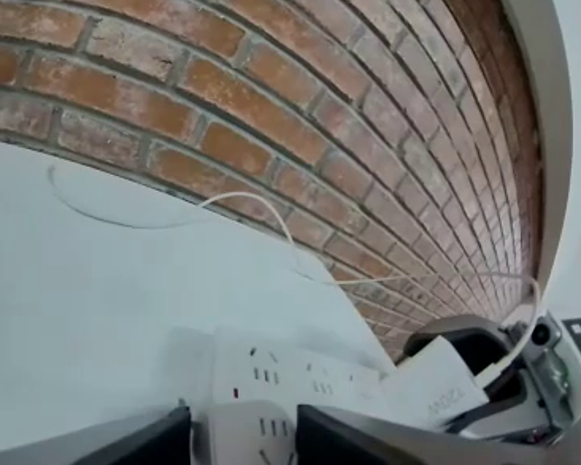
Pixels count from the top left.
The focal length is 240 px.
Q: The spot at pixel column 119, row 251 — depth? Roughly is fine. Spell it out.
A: One hundred seventy-two millimetres.
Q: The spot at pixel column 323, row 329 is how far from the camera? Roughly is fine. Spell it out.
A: Two hundred sixty-six millimetres.
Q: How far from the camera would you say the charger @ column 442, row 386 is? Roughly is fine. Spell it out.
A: One hundred thirty-four millimetres.
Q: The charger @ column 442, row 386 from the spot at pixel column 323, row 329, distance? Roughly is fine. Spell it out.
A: One hundred fifty millimetres.
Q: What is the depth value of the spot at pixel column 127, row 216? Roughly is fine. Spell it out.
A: Two hundred twenty-one millimetres.
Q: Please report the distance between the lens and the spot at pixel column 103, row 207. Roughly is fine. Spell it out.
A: Two hundred eight millimetres.
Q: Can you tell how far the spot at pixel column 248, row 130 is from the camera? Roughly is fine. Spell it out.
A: Three hundred thirty-seven millimetres.
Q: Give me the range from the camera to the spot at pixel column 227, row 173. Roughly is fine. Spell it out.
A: Three hundred fifty-three millimetres.
